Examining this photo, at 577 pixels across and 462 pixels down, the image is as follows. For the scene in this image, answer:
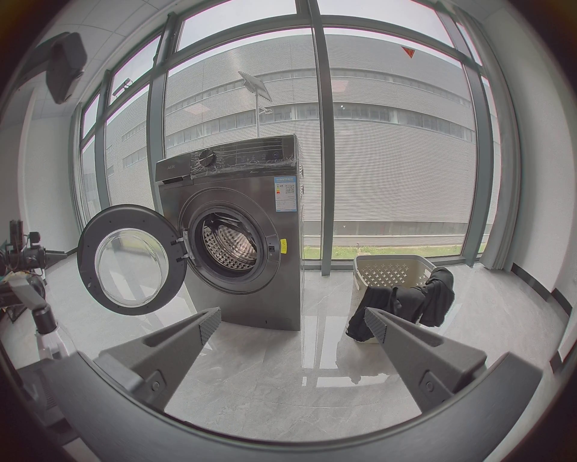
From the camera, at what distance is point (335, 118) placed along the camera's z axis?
0.896 metres

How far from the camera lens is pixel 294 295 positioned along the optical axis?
604mm

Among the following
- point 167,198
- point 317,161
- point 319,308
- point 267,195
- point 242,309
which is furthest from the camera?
point 317,161

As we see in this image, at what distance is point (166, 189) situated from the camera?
52.4 centimetres

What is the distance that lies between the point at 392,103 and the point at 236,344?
1.758 metres

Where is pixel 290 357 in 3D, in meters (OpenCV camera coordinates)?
(0.010, 0.549, 0.563)

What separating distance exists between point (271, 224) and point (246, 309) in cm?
43.9

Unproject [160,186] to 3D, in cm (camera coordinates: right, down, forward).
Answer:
(-53.6, -18.6, 52.7)

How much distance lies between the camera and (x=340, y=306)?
2.750 ft

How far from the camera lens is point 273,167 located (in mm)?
448

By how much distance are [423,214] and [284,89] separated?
1.436m

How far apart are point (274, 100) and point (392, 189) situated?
1.073m

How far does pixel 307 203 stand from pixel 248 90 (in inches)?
38.79

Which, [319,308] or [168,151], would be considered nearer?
[319,308]

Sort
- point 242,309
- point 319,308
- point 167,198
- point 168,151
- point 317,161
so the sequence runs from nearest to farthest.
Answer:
point 167,198
point 242,309
point 319,308
point 317,161
point 168,151

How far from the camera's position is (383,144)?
910 millimetres

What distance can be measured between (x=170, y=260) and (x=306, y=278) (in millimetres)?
886

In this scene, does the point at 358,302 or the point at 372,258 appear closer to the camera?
the point at 358,302

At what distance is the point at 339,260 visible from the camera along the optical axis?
1.247m

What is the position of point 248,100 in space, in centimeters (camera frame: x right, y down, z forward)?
(-30.1, -96.8, 93.2)

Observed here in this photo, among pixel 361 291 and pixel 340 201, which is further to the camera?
pixel 340 201

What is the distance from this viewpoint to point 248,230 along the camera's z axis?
538 mm

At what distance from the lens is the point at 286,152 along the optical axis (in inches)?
16.92
